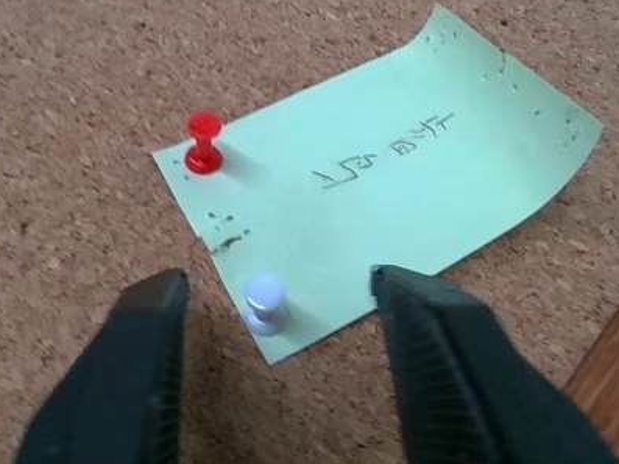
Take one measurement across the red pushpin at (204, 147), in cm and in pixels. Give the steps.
True size ≈ 1.3 cm
Edge pixels: (204, 111), (204, 175)
Apparent size = 175 - 111 = 64 px
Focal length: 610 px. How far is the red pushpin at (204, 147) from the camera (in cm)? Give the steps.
Depth = focal length * true size / apparent size = 610 * 1.3 / 64 = 12.4 cm
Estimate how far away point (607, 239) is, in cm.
11.9
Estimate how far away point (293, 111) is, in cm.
13.3
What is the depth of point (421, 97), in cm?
13.5
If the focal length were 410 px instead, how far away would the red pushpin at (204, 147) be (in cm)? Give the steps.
Depth = focal length * true size / apparent size = 410 * 1.3 / 64 = 8.3 cm
